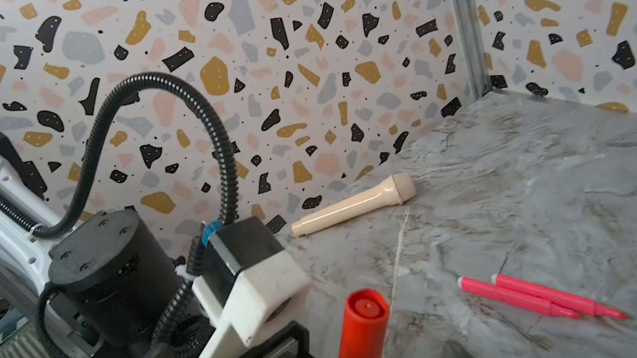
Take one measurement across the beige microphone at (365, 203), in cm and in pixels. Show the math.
True size ≈ 22.8 cm
Opposite edges: (297, 236), (412, 182)
Apparent size = √((412 − 297)² + (236 − 182)²) = 127 px
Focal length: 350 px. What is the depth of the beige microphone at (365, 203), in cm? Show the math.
Distance = focal length × true size ÷ apparent size = 350 × 22.8 ÷ 127 = 62.8 cm
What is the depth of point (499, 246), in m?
0.472
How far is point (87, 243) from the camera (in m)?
0.218
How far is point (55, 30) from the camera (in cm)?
56.7
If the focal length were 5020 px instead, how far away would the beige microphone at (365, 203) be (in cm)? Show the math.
Distance = focal length × true size ÷ apparent size = 5020 × 22.8 ÷ 127 = 901.2 cm
